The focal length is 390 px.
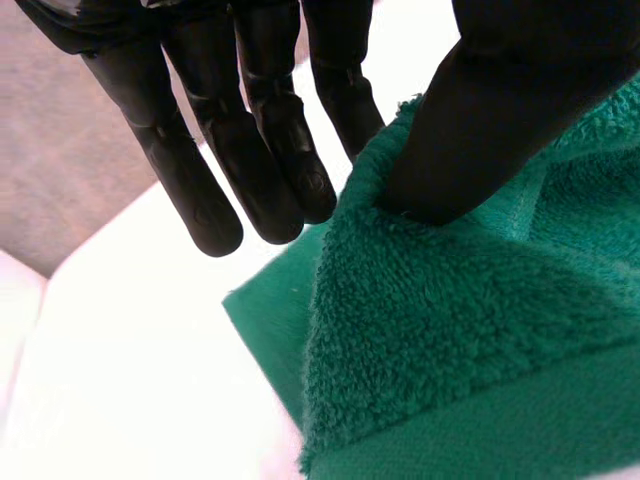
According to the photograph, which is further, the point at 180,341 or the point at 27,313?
the point at 27,313

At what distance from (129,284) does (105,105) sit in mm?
296

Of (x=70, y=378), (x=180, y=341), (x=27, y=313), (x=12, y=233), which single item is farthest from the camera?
(x=12, y=233)

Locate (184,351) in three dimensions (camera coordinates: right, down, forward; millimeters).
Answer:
(-103, 82, 296)

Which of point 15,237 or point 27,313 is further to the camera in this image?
point 15,237

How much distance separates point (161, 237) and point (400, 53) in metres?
0.353

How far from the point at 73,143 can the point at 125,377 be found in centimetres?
40.4

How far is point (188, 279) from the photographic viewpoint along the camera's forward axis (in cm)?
35.9

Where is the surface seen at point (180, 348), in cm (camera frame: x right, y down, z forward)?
(-10.8, 8.1, 30.0)

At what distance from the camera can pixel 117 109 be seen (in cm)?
56.7

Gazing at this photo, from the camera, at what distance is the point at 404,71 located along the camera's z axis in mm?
419

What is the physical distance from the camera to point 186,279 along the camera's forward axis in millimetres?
361

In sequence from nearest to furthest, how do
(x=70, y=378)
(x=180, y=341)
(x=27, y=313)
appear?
1. (x=180, y=341)
2. (x=70, y=378)
3. (x=27, y=313)

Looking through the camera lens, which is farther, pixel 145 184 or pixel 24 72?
pixel 145 184

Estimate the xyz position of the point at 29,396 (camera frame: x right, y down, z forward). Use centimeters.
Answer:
(-27.9, 14.6, 37.2)

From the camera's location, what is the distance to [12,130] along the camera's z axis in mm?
522

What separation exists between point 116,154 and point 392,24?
17.49 inches

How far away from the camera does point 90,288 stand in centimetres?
47.2

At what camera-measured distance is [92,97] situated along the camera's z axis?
1.794ft

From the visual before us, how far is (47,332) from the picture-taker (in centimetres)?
45.2

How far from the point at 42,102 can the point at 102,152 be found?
93 millimetres

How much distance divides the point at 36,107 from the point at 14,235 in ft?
0.625

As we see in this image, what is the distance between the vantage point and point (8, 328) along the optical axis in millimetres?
449
